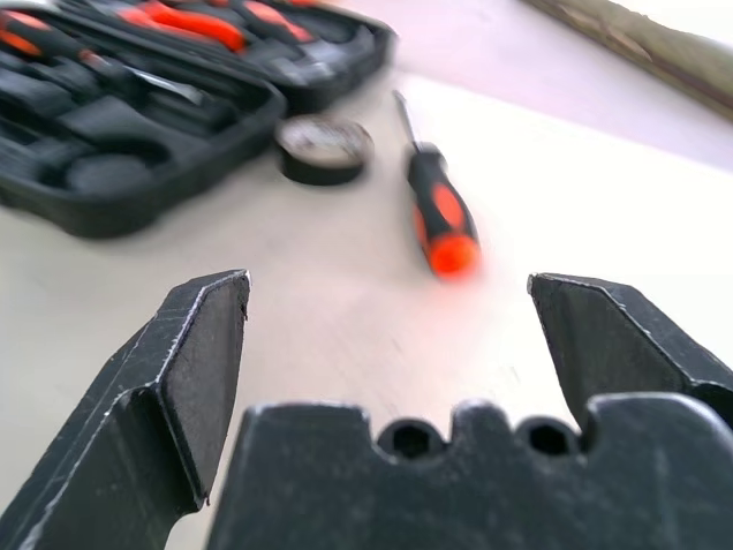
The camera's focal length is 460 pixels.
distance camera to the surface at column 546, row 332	10.1 centimeters
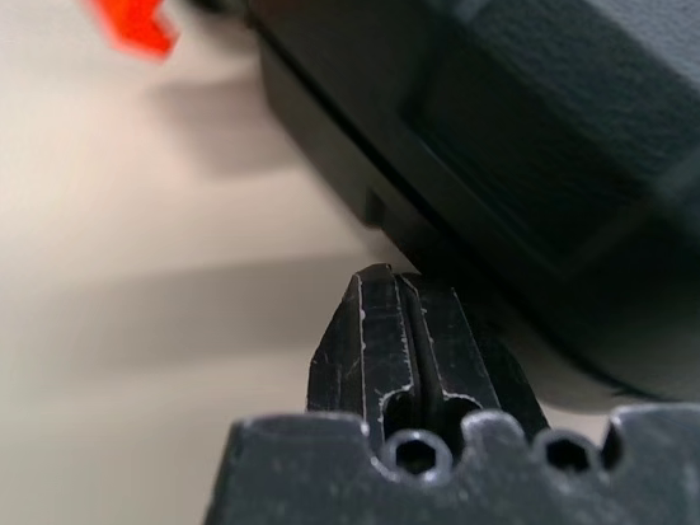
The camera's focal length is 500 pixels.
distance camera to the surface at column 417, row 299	7.8 centimeters
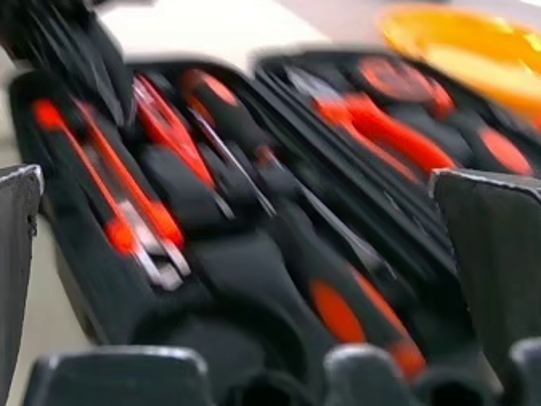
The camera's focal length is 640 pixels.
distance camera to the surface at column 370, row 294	25.0 centimeters
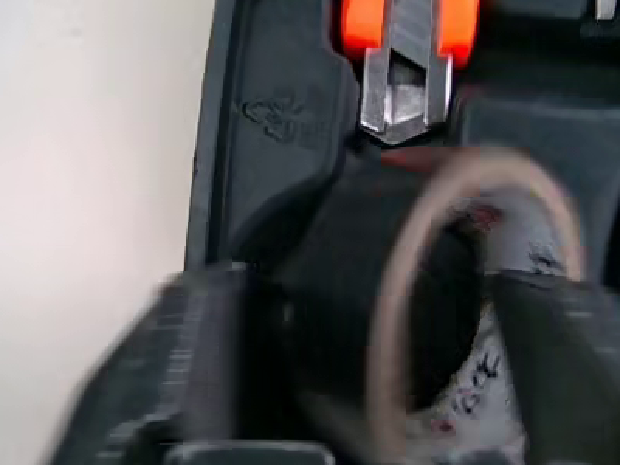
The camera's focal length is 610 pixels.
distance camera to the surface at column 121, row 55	15.2 centimeters
